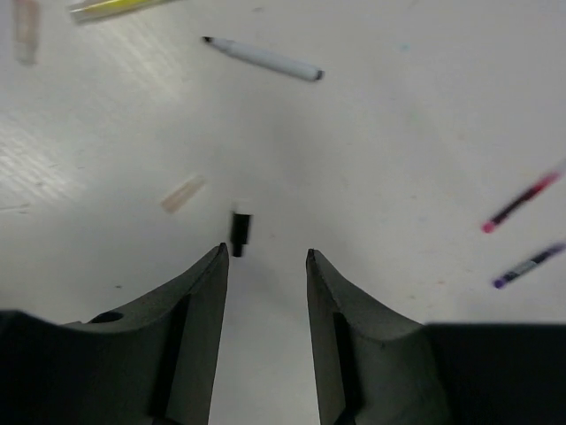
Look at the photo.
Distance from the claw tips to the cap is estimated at 11.2 cm.
